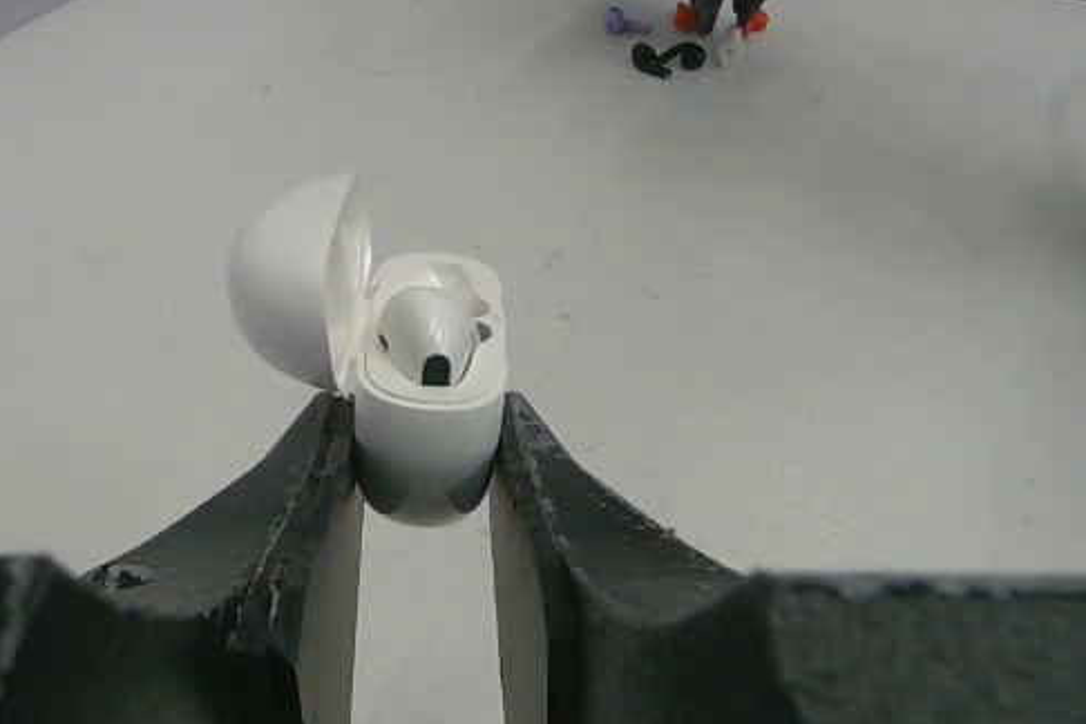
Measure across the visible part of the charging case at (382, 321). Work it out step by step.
Real size ≈ 4.9 cm
Edge pixels: (287, 195), (490, 465)
Size in the image = sqrt((490 - 287)^2 + (465 - 195)^2) = 338 px
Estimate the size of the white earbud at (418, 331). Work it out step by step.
Real size ≈ 1.4 cm
Edge pixels: (382, 313), (470, 357)
Size in the image = sqrt((470 - 382)^2 + (357 - 313)^2) = 98 px
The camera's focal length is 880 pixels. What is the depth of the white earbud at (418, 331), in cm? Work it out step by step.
Distance = focal length * real size / size in the image = 880 * 1.4 / 98 = 12.6 cm
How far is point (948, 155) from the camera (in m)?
0.460
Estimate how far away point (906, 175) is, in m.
0.449
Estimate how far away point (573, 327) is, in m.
0.387
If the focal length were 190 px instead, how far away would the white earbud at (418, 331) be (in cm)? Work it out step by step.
Distance = focal length * real size / size in the image = 190 * 1.4 / 98 = 2.7 cm
